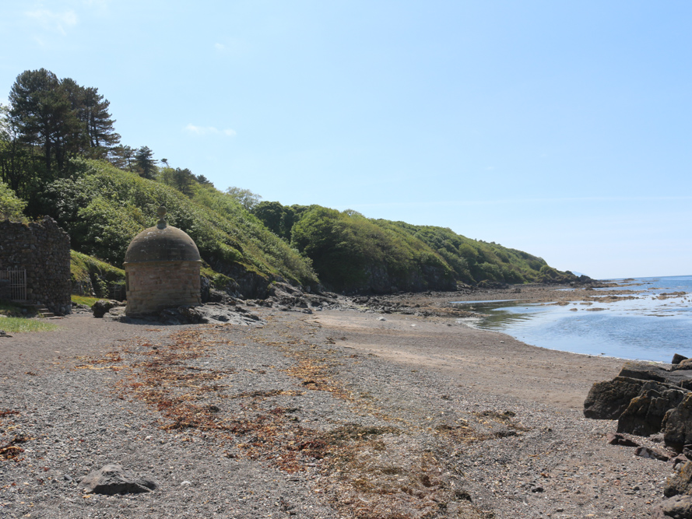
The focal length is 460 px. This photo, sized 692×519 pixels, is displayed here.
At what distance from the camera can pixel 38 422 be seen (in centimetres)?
680

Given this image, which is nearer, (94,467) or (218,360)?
(94,467)

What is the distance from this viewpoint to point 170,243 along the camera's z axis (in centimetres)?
2536

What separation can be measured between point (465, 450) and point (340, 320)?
28.1 meters

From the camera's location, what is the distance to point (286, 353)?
15998mm

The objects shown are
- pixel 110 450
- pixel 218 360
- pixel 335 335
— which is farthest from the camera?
pixel 335 335

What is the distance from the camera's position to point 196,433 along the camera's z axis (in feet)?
23.4

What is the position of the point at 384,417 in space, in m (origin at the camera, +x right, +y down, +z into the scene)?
(0.70, 2.91, 8.47)

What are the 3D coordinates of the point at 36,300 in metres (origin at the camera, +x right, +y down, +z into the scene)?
(-15.22, 2.04, 22.39)

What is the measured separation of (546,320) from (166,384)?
123ft

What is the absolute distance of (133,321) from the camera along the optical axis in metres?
23.5

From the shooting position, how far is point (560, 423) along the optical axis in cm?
874

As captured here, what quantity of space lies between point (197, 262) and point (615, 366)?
69.7 feet

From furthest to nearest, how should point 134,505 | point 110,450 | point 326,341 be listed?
1. point 326,341
2. point 110,450
3. point 134,505

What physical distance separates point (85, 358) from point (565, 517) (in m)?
11.8

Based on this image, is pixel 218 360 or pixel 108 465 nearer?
pixel 108 465

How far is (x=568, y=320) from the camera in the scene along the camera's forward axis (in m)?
40.9

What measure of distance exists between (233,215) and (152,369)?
215 ft

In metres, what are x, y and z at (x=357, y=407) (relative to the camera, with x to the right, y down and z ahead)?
(0.22, 2.92, 9.09)

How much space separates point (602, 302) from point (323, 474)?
2611 inches

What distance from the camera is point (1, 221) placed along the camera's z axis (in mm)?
22083

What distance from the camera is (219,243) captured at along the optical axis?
49.4 meters
